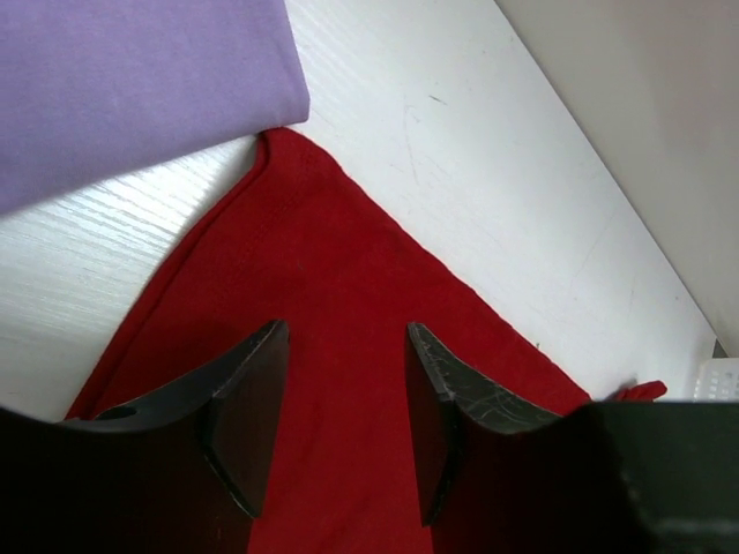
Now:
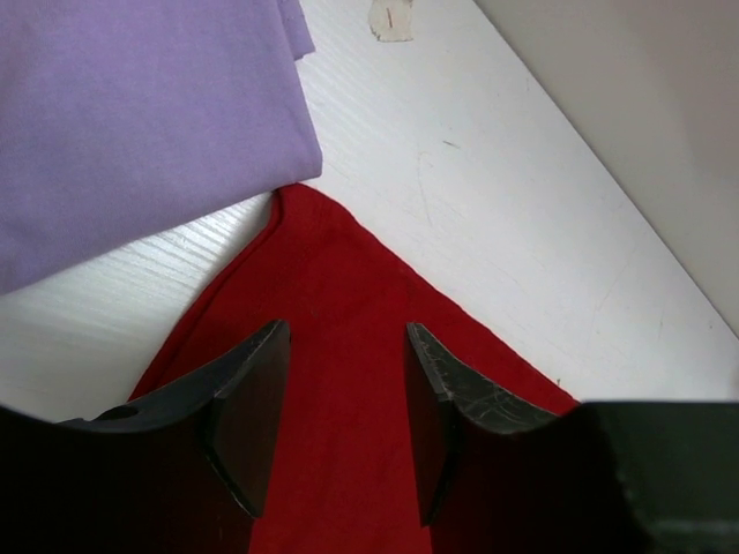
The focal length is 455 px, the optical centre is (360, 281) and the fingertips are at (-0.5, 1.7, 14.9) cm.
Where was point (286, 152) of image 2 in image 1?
[273, 91]
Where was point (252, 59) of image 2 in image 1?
out of view
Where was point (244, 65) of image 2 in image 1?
out of view
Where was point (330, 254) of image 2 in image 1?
[317, 204]
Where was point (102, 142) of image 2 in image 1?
[74, 60]
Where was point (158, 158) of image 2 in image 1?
[137, 85]
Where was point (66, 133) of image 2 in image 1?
[33, 46]
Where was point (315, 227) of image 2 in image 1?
[302, 175]
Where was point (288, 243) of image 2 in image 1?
[273, 190]
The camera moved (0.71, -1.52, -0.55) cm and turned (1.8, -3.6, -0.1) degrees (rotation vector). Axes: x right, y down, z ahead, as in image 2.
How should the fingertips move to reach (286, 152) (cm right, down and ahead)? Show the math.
In image 1: (273, 91)
Lens distortion: small
Corrected for the turn = (273, 91) rotated by (-1.8, 3.6, 0.1) degrees = (304, 109)
Disparity in y = 109 − 152 = -43 px
Pixels from centre = 109 − 281 = -172 px
Depth = (focal length × move down − pixels from centre × move ahead) ÷ disparity = (455 × (-1.52) − (-172) × (-0.55)) ÷ (-43) = (-691.6 − 94.6) ÷ (-43) = -786.2 ÷ (-43) = 18.3 cm
Right of the camera = (x − centre x) × depth ÷ focal length = (286 − 360) × 18.3 ÷ 455 = -3.0 cm
Down from the camera = (y − centre y) × depth ÷ focal length = (152 − 281) × 18.3 ÷ 455 = -5.2 cm
From the fingertips = (right, down, depth) − fingertips = (-3.0, -5.2, 18.3) − (-0.5, 1.7, 14.9) = (-2.5, -6.9, 3.4) cm
Between the fingers? no
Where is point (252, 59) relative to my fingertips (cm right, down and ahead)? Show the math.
In image 1: out of view, so can't triangulate
Depth ≈ 15.9 cm
Right of the camera = (x − centre x) × depth ÷ focal length = (252 − 360) × 15.9 ÷ 455 = -3.8 cm
Down from the camera = (y − centre y) × depth ÷ focal length = (59 − 281) × 15.9 ÷ 455 = -7.8 cm
From the fingertips = (right, down, depth) − fingertips = (-3.8, -7.8, 15.9) − (-0.5, 1.7, 14.9) = (-3.3, -9.5, 1.0) cm
Between the fingers? no
